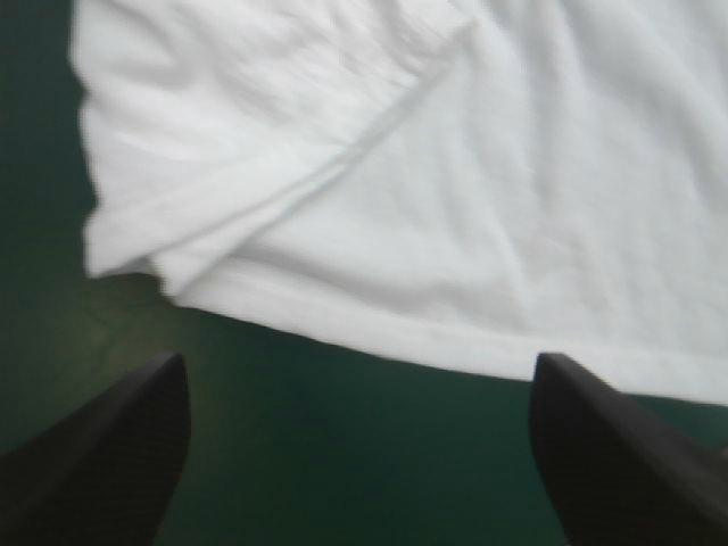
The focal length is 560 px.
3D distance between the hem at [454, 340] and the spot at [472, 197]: 6.2 centimetres
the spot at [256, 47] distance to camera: 21.3 centimetres
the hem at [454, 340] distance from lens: 24.1 centimetres
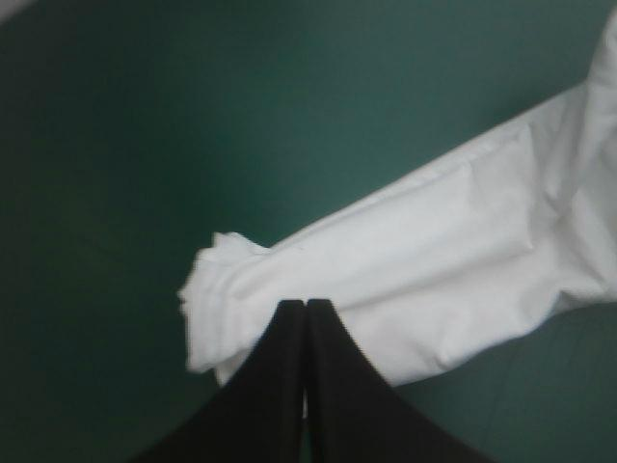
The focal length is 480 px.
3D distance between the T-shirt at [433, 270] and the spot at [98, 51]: 31.4 centimetres
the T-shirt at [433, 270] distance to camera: 28.9 centimetres
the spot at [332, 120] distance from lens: 35.0 centimetres
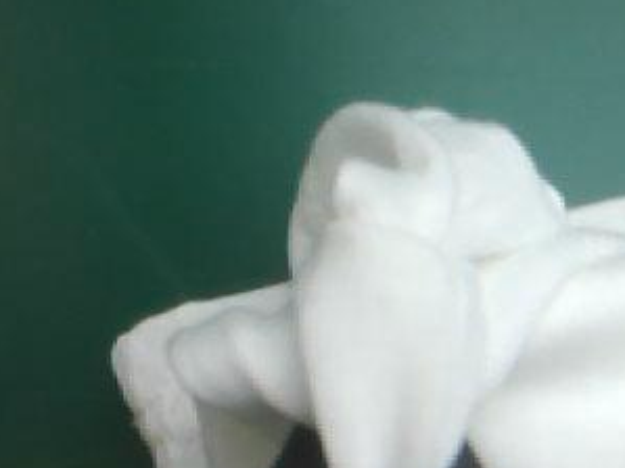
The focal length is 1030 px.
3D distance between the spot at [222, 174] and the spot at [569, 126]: 6.3 centimetres
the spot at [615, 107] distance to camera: 18.0 centimetres
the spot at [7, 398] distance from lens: 18.3 centimetres
